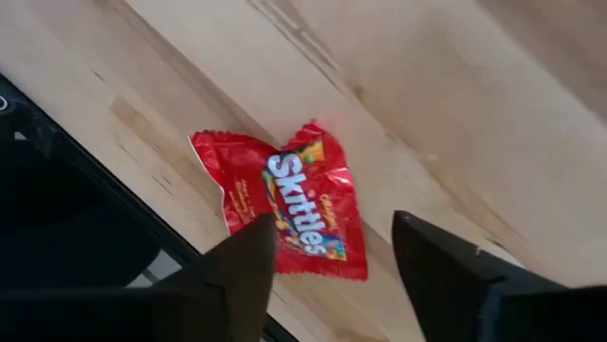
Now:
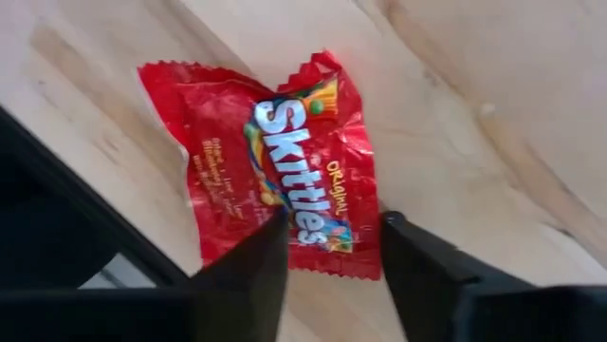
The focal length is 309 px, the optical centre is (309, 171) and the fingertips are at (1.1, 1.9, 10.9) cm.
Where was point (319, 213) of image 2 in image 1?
[317, 231]
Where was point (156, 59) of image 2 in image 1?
[201, 129]
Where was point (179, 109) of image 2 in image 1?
[218, 160]
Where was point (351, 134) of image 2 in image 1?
[336, 175]
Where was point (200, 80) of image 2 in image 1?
[231, 141]
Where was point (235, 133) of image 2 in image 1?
[256, 177]
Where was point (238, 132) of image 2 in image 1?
[258, 176]
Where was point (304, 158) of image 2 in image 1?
[303, 193]
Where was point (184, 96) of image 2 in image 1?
[221, 152]
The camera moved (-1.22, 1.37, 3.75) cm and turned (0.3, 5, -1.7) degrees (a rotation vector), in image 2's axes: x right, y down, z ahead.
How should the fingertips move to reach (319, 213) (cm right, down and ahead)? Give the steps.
Match in image 1: (317, 231)
Lens distortion: small
Without the rotation = (317, 231) rotated by (-0.3, -5, 1.7) degrees = (288, 233)
Parallax in x = 288 - 319 = -31 px
Pixels from centre = 288 - 309 = -21 px
Depth = (focal length * move right - pixels from centre * move ahead) / parallax = (309 * (-1.22) - (-21) * 3.75) / (-31) = (-376.98 - (-78.75)) / (-31) = -298.23 / (-31) = 9.6 cm
Right of the camera = (x - centre x) * depth / focal length = (319 - 309) * 9.6 / 309 = 0.3 cm
Down from the camera = (y - centre y) * depth / focal length = (213 - 171) * 9.6 / 309 = 1.3 cm
From the fingertips = (right, down, depth) - fingertips = (0.3, 1.3, 9.6) - (1.1, 1.9, 10.9) = (-0.8, -0.6, -1.3) cm
Would closing now pinch that exact spot? yes
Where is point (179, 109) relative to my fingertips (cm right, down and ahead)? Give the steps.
Match in image 1: (218, 160)
Lens distortion: small
Without the rotation = (218, 160) rotated by (-0.3, -5, 1.7) degrees = (188, 158)
Parallax in y = 158 - 109 = 49 px
Pixels from centre = 158 - 171 = -13 px
Depth = (focal length * move down - pixels from centre * move ahead) / parallax = (309 * 1.37 - (-13) * 3.75) / 49 = (423.33 - (-48.75)) / 49 = 472.08 / 49 = 9.6 cm
Right of the camera = (x - centre x) * depth / focal length = (179 - 309) * 9.6 / 309 = -4.0 cm
Down from the camera = (y - centre y) * depth / focal length = (109 - 171) * 9.6 / 309 = -1.9 cm
From the fingertips = (right, down, depth) - fingertips = (-4.0, -1.9, 9.6) - (1.1, 1.9, 10.9) = (-5.1, -3.8, -1.3) cm
Would closing now pinch that exact spot? no
